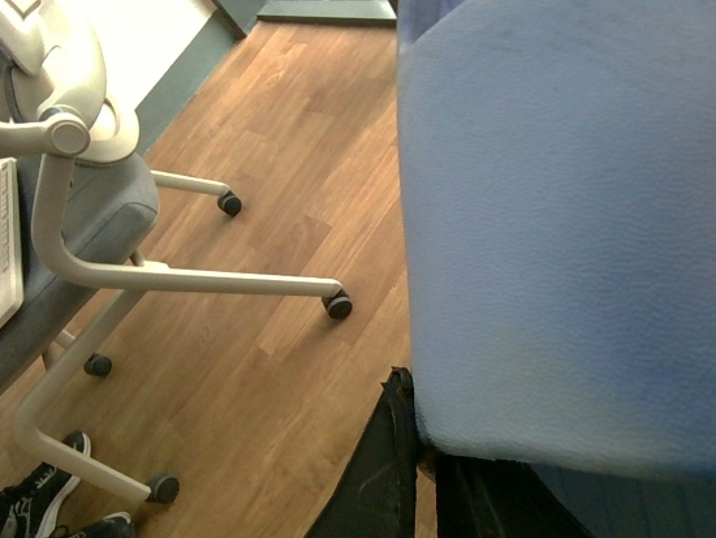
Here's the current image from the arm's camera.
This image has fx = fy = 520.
Operator: Does the wheeled office chair at pixel x=86, y=215 fall at a range of less than 300 mm from the camera?
A) Yes B) No
Robot: B)
Operator: How far apart are the wheeled office chair at pixel x=86, y=215 and the spot at pixel x=447, y=156 in real space, point to point?
A) 461 mm B) 648 mm
Robot: B)
Operator: Which one is more in the foreground, the spot at pixel x=447, y=156 or the spot at pixel x=242, y=504?
A) the spot at pixel x=242, y=504 B) the spot at pixel x=447, y=156
Robot: B)
Operator: Work out how far the pale blue slide sandal at pixel x=595, y=215 is from the camera's viewpoint.
A) 63 mm B) 17 mm C) 119 mm D) 33 mm
Robot: A)
Operator: Need the closer of the spot at pixel x=285, y=201 and the spot at pixel x=218, y=388 to the camera.
A) the spot at pixel x=285, y=201 B) the spot at pixel x=218, y=388
Robot: B)
Operator: Would you say the spot at pixel x=365, y=207 is behind the spot at pixel x=504, y=354, depth-wise, from the camera's view?
A) Yes B) No
Robot: A)
Operator: The spot at pixel x=285, y=201 is how far from the pale blue slide sandal at pixel x=595, y=215?
A) 4210 mm B) 8098 mm C) 2189 mm D) 1138 mm
Robot: D)
Operator: In this picture, how far from the camera is the spot at pixel x=523, y=474?
A) 24 mm B) 67 mm C) 40 mm
Robot: B)
